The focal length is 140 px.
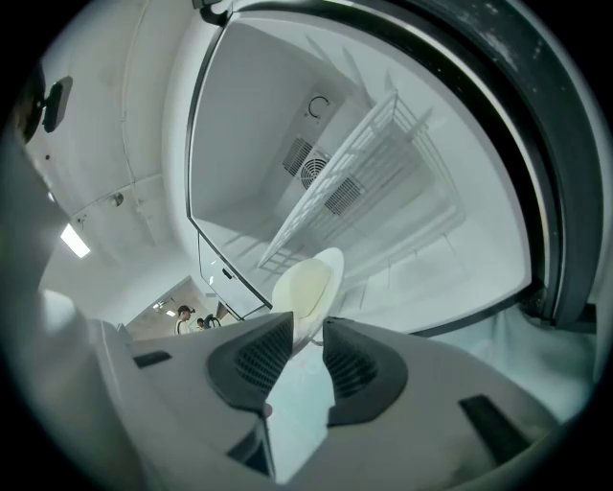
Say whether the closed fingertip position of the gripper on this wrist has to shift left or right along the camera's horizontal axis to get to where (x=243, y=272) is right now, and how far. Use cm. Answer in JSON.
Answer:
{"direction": "left", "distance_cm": 11.6}

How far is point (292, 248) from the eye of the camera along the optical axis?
0.352 meters

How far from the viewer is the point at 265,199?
379mm

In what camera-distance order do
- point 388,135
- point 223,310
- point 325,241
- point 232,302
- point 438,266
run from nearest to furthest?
point 438,266, point 388,135, point 325,241, point 232,302, point 223,310

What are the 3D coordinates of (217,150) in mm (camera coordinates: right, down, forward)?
(-150, -154, 193)

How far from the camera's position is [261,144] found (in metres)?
0.249

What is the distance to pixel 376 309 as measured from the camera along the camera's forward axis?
202mm

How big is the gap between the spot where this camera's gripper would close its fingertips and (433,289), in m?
0.165

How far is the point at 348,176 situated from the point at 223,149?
231 mm

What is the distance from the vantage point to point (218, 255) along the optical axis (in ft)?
0.861

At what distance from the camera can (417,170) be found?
0.193 metres

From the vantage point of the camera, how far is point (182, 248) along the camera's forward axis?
2.292 meters

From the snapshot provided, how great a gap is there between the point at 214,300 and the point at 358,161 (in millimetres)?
3549

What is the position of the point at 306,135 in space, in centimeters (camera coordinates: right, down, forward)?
(-0.4, -21.5, 25.1)

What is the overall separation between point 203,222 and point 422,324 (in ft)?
1.296

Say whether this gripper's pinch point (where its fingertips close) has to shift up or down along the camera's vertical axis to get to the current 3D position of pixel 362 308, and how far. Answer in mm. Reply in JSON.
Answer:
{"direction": "down", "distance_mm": 61}

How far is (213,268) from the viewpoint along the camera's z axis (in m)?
1.325

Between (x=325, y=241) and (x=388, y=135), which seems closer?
(x=388, y=135)

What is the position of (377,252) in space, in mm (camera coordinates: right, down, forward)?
(155, 21, 304)

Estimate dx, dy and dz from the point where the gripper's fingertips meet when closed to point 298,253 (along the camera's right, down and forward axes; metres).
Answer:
(-0.017, -0.027, 0.247)

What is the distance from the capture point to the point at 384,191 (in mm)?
240

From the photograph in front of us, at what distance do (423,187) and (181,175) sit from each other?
5.960 feet

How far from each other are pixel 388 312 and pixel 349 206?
0.207m

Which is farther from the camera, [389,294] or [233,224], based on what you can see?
[233,224]

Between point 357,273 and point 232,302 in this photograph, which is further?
point 232,302

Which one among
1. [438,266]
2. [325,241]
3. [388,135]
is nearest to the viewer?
[438,266]

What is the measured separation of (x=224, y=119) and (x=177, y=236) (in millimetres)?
2981
